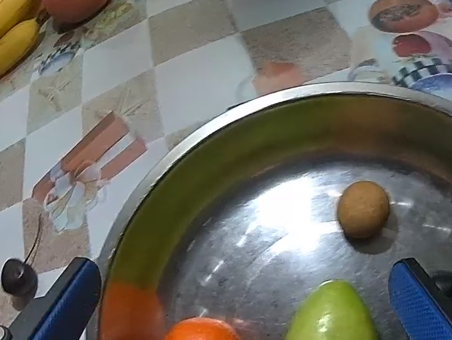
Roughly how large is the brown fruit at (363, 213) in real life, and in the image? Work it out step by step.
True size: about 2.8 cm
Edges: (363, 180), (363, 241)
Size in pixels = 241 - 180 = 61 px
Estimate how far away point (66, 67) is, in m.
0.28
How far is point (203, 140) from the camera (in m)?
0.17
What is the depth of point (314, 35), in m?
0.22
